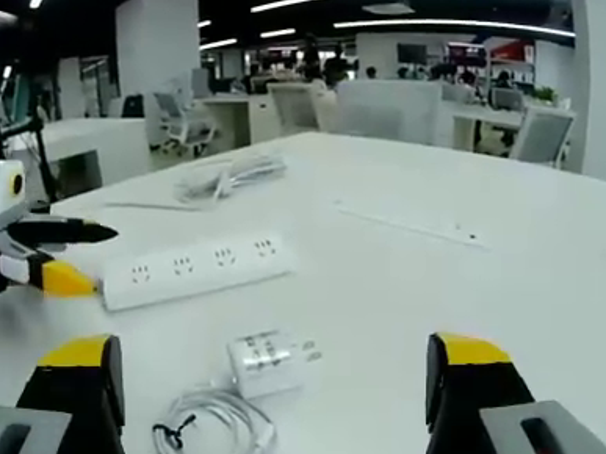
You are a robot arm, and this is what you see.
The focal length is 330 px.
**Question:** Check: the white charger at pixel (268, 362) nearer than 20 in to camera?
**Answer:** yes

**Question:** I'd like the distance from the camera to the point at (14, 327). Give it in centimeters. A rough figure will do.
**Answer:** Approximately 24 cm.

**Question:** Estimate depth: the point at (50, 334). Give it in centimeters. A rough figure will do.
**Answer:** That's 25 cm.

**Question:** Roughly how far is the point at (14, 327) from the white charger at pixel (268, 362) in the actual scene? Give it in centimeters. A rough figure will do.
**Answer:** It's about 28 cm.

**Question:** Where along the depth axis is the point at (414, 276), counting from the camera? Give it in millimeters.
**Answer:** Maybe 348 mm.

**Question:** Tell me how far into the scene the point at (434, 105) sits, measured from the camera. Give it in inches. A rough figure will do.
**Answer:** The point at (434, 105) sits about 41 in away.

